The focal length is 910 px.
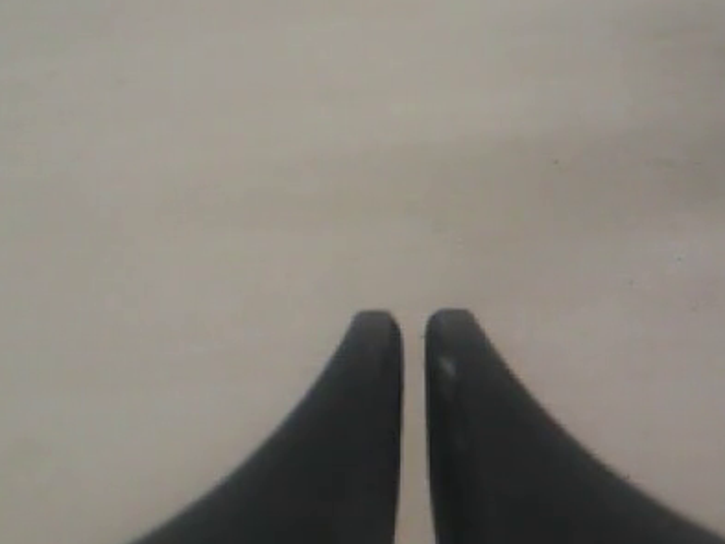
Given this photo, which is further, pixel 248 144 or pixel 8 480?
pixel 248 144

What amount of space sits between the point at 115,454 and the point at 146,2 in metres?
0.326

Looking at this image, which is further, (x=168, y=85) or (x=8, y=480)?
(x=168, y=85)

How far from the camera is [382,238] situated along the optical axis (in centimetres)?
34.9

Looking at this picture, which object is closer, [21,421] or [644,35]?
[21,421]

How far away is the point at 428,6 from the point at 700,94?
16.5 centimetres

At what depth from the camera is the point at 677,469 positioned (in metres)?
0.260

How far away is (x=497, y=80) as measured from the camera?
42.0cm

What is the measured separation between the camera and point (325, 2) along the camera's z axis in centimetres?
50.5

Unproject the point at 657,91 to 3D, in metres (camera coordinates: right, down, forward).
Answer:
(0.133, -0.081, 0.396)

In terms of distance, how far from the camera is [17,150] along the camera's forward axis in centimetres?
43.3

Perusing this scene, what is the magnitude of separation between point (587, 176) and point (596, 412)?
11.6cm

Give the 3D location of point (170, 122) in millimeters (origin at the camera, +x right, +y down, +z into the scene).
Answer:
(-91, -71, 432)

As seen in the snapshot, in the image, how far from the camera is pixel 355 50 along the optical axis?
0.461m

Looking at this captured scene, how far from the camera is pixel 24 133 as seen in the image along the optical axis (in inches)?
17.44

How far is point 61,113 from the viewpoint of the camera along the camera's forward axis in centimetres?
45.2

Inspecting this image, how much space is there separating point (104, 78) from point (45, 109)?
0.034m

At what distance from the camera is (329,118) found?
1.365ft

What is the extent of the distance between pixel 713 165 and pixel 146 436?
9.17 inches

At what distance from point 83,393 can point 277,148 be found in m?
0.140

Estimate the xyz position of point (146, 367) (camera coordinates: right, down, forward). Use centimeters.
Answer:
(-7.3, 3.2, 32.0)
